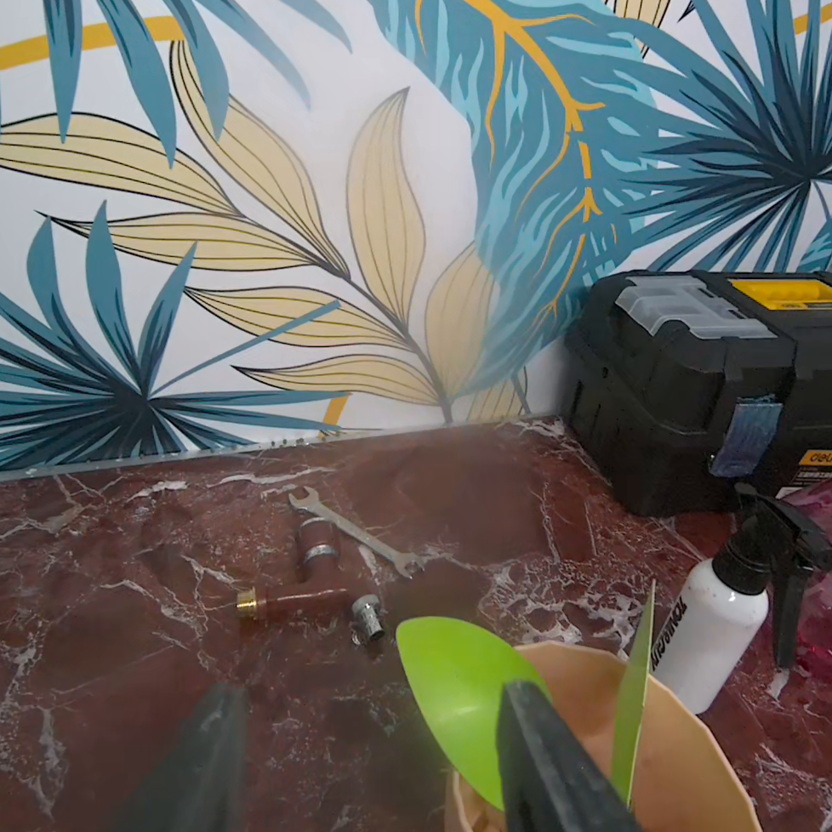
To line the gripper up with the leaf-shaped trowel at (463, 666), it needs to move 47 mm right.
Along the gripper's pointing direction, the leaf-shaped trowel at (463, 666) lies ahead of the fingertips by 131 mm.
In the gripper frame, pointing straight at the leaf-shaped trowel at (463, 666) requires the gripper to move down.
